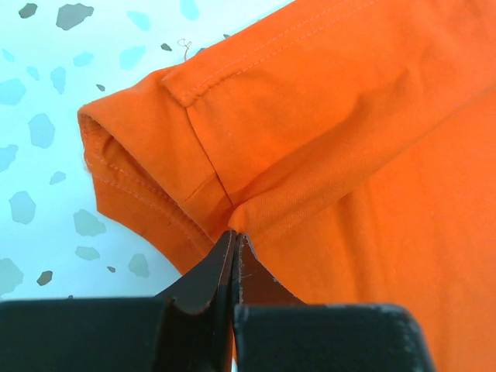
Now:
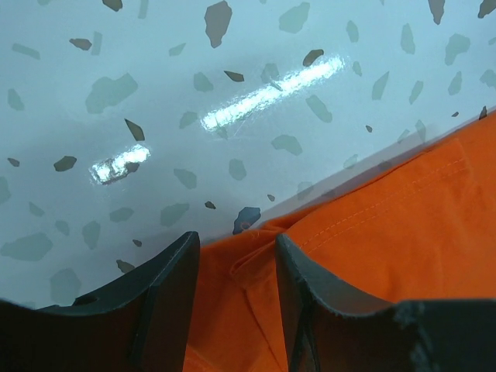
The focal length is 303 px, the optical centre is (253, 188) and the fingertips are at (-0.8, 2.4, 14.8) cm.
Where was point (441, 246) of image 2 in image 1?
[417, 62]
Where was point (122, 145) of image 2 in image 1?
out of view
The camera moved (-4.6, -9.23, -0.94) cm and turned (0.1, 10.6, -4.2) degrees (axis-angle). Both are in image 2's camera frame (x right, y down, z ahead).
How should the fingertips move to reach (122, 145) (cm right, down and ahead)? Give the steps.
Same point in image 1: out of view, so can't triangulate
Depth by eye ≈ 14.8 cm
Right of the camera = (x - centre x) · depth / focal length = (122 - 253) · 14.8 / 303 = -6.4 cm
Down from the camera = (y - centre y) · depth / focal length = (145 - 188) · 14.8 / 303 = -2.1 cm
Offset = (right, down, depth) - fingertips = (-6.4, -2.1, 14.8) - (-0.8, 2.4, 14.8) = (-5.6, -4.5, 0.0) cm
Would closing now pinch that exact spot? no
